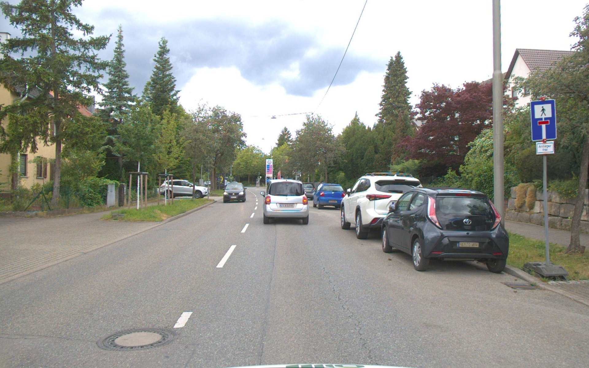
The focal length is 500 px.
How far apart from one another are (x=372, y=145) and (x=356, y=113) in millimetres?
17064

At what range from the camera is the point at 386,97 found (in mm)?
64099

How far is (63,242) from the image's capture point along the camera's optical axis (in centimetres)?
1296

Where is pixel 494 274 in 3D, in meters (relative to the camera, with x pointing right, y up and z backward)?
(3.50, -1.59, -8.86)

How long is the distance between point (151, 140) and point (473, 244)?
1553 cm

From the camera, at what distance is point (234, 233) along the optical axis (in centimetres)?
1529

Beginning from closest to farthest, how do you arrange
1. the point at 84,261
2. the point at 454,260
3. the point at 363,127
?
the point at 454,260 < the point at 84,261 < the point at 363,127

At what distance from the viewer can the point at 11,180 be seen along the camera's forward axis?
28.2 metres

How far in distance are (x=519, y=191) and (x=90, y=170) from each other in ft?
69.5

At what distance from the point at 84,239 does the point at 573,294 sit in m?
11.9

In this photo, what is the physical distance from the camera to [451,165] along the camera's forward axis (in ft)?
91.2

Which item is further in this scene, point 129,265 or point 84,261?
point 84,261

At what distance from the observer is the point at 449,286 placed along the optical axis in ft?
25.2

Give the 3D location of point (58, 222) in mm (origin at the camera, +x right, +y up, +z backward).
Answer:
(-8837, -1458, -18137)

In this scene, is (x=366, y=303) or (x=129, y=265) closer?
(x=366, y=303)

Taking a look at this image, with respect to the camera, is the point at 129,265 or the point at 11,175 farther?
the point at 11,175

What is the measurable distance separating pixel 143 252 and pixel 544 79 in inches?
375

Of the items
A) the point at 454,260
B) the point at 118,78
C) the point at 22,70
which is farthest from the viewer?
the point at 118,78

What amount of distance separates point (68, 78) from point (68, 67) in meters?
1.70

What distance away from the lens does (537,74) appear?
10816 millimetres

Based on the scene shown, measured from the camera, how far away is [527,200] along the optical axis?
17.5m

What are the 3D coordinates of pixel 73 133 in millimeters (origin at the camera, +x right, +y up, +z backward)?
(-9185, 1824, -20145)

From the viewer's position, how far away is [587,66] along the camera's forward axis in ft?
32.8
